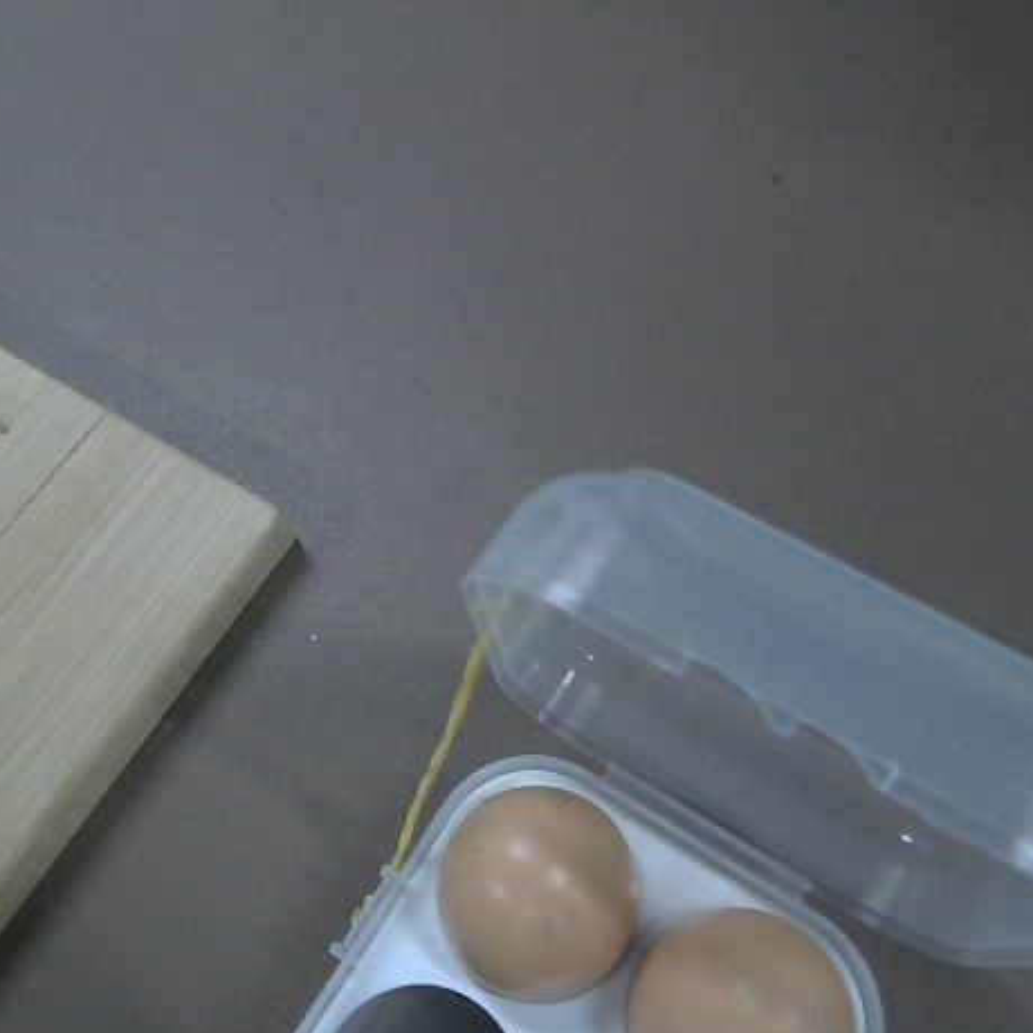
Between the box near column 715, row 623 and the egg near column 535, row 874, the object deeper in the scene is the egg.
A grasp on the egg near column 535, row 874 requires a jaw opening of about 4.0 centimeters.
